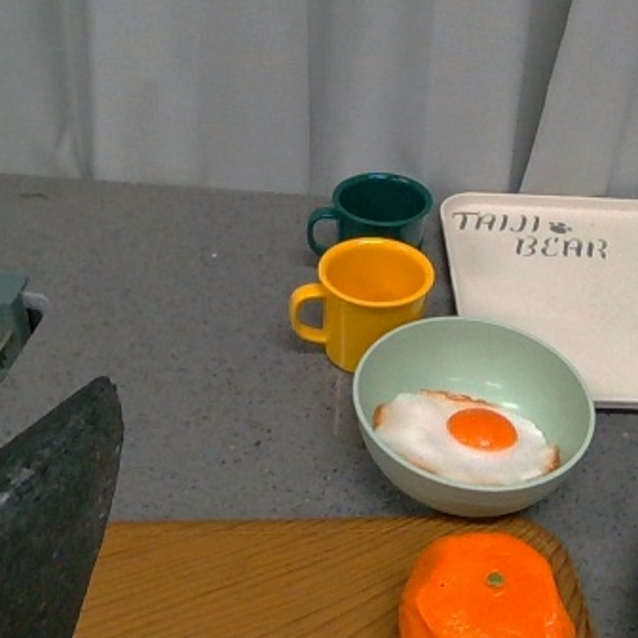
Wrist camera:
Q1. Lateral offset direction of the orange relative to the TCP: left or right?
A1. right

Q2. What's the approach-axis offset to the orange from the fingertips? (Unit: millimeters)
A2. 112

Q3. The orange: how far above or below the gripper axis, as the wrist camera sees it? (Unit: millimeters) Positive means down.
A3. 206

